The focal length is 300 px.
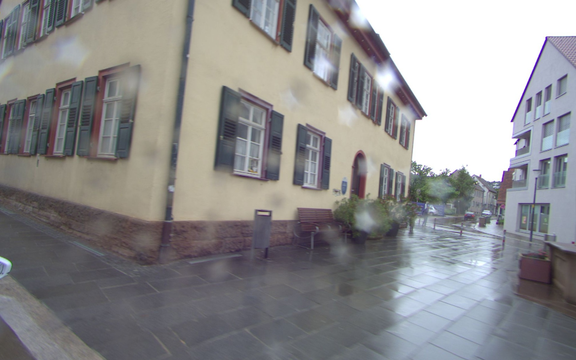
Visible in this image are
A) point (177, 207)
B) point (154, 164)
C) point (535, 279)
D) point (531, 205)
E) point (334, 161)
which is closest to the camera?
point (154, 164)

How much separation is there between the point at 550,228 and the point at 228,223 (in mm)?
26312

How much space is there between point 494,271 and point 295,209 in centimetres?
542

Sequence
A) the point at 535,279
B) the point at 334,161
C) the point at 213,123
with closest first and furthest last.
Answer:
the point at 213,123, the point at 535,279, the point at 334,161

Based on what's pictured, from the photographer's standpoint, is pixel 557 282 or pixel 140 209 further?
pixel 557 282

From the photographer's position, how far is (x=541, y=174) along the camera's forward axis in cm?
2422

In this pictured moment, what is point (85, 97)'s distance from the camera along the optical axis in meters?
5.96

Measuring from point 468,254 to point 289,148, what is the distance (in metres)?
7.44

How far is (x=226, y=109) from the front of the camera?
5.56m

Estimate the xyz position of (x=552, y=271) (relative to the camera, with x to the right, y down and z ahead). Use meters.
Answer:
(6.30, 1.92, 7.07)

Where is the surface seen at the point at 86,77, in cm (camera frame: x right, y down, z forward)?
(-422, -221, 615)

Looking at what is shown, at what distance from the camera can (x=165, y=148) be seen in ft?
15.4

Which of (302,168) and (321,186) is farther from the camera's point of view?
(321,186)

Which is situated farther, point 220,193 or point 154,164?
point 220,193

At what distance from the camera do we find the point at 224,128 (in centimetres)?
551

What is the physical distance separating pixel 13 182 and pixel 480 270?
42.1 ft

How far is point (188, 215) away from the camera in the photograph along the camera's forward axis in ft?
16.7

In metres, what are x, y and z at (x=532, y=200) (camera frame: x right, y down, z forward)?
(20.41, 1.00, 24.90)

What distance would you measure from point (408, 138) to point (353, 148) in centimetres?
807

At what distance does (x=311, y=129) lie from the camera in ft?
27.5

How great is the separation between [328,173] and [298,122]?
2.08 metres

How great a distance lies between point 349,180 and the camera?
10.8 metres

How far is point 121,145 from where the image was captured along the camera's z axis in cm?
507
